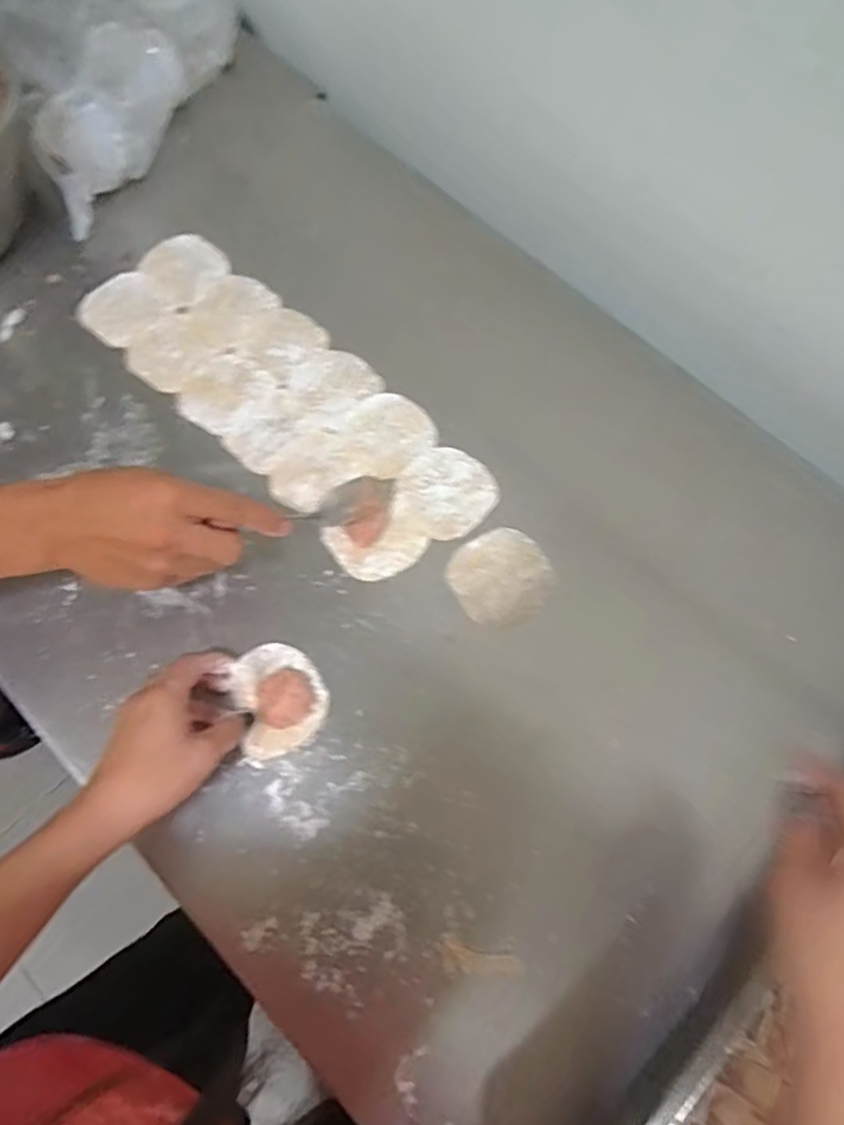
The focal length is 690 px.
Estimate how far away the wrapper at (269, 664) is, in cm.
50.9
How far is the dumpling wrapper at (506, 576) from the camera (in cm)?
56.2
